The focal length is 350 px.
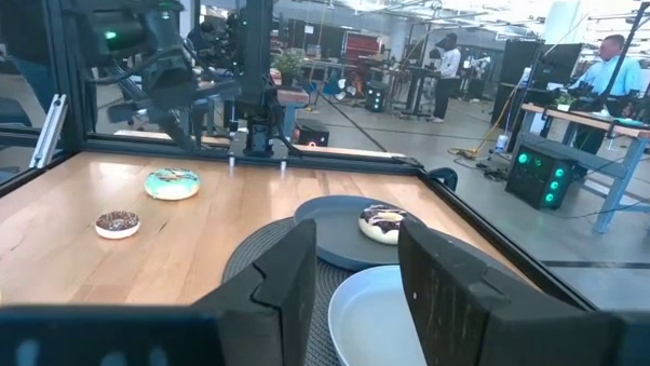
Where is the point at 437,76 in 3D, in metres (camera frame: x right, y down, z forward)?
(1.376, -1.303, 4.296)

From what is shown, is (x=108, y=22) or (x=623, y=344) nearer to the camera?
(x=623, y=344)

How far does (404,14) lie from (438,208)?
159.80 inches

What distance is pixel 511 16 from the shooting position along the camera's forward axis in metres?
4.081

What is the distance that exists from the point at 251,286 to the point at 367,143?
317.7cm

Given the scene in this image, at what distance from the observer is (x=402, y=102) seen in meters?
4.367

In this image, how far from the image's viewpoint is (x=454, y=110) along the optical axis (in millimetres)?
4738

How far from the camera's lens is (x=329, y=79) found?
4247 millimetres

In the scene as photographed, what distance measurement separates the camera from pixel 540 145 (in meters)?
2.703

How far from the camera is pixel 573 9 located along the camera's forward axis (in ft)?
11.438

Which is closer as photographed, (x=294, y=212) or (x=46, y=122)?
(x=294, y=212)

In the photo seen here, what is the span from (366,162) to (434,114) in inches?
155.13

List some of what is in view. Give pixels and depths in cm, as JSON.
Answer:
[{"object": "brown-iced donut", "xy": [383, 221], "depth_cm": 48.6}]

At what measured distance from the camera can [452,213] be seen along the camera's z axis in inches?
24.81

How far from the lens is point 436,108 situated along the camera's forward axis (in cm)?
441.5

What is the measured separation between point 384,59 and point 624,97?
8.063 ft

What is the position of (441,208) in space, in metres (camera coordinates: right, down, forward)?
(0.211, 0.047, 0.639)

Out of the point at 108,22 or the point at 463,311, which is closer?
the point at 463,311
